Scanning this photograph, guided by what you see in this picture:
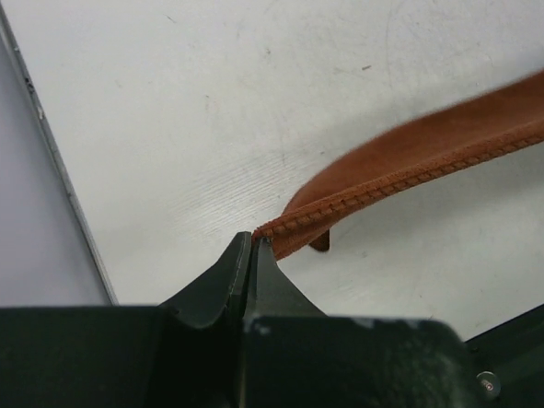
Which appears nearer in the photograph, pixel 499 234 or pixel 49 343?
pixel 49 343

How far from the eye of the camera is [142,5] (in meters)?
0.46

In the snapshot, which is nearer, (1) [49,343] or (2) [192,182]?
(1) [49,343]

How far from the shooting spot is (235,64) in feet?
1.48

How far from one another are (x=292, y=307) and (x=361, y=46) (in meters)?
0.45

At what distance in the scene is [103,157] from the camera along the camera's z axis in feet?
1.44

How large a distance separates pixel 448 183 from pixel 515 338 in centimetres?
19.3

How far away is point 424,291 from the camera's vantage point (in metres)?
0.42

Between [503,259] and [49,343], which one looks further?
[503,259]

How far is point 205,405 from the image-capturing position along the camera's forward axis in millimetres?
61

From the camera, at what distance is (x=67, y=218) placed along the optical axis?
1.416ft

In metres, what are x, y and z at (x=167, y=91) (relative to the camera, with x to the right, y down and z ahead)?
(-0.131, -0.140, 0.447)

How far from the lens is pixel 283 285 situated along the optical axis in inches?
3.63

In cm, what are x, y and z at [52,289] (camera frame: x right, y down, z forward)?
(-26.1, 10.2, 42.2)

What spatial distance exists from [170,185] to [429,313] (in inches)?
13.37

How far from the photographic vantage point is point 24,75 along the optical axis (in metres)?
0.45

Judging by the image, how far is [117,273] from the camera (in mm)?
423

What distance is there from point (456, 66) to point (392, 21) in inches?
3.86

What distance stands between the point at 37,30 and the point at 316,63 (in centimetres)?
36.1

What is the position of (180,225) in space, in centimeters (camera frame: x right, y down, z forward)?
(-10.9, 2.5, 42.9)

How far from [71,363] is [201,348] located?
0.058 feet
